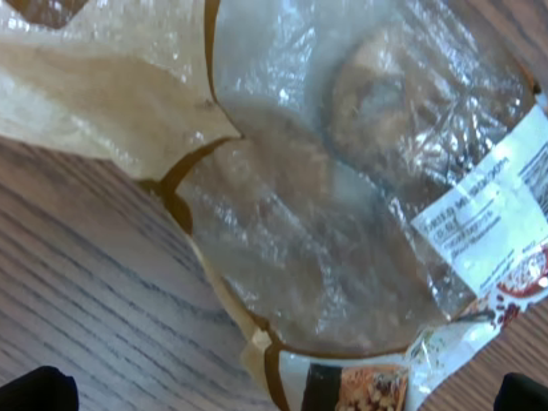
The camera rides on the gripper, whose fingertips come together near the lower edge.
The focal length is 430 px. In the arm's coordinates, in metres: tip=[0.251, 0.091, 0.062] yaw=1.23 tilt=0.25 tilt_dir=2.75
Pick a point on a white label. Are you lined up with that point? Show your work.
White label: pixel (522, 193)
Spot straight below the gripper: (274, 327)
Offset right in the image ≈ 0.073 m
Offset up in the image ≈ 0.041 m
Image right, in the arm's axes = (cos(yaw), sin(yaw)) = (cos(1.23), sin(1.23)) = (0.334, 0.942)
Image up, in the arm's axes = (-sin(yaw), cos(yaw)) = (-0.942, 0.334)
Move = offset right · image right + offset up · image up = 0.073 · (0.334, 0.942) + 0.041 · (-0.942, 0.334) = (-0.014, 0.082) m
Target = tip + move = (0.251, 0.091) + (-0.014, 0.082) = (0.237, 0.173) m
Distance to move = √((-0.014)² + 0.082²) = 0.083 m
Lined up (within 0.02 m)? 0.083 ≥ 0.02, so no
